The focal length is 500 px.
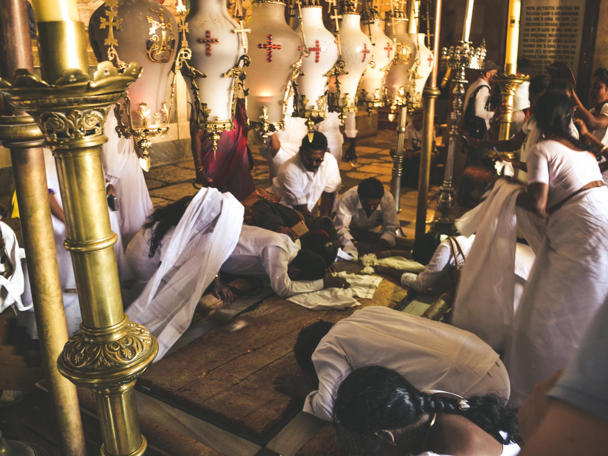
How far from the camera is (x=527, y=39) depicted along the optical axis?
686 centimetres

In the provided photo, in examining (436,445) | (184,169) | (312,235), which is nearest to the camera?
(436,445)

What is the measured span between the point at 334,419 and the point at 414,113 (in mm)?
6090

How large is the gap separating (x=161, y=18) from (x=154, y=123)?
0.24 m

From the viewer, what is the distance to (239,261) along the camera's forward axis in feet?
12.0

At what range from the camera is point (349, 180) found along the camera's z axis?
7.78 metres

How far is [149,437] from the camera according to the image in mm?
2018

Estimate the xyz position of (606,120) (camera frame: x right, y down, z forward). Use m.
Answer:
(2.67, -0.95, 4.35)

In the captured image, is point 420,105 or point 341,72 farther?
point 420,105

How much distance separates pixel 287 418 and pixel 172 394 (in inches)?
22.6

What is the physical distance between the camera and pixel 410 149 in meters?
7.42

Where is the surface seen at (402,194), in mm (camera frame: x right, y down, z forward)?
(1398, -474, 7046)

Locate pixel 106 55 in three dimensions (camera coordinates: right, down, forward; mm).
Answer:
(-459, -401, 1175)

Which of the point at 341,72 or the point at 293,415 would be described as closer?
the point at 341,72

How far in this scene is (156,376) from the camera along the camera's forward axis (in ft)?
8.50

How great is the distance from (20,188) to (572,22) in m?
7.13

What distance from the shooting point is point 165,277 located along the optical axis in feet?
10.3

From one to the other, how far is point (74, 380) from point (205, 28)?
2.95 ft

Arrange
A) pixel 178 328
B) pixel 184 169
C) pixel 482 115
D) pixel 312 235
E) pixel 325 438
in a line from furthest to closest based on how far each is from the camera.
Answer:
pixel 184 169
pixel 482 115
pixel 312 235
pixel 178 328
pixel 325 438

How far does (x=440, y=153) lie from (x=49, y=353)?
7456 mm

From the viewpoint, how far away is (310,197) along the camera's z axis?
5.14 m

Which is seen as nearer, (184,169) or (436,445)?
(436,445)

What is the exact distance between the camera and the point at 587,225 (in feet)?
8.28
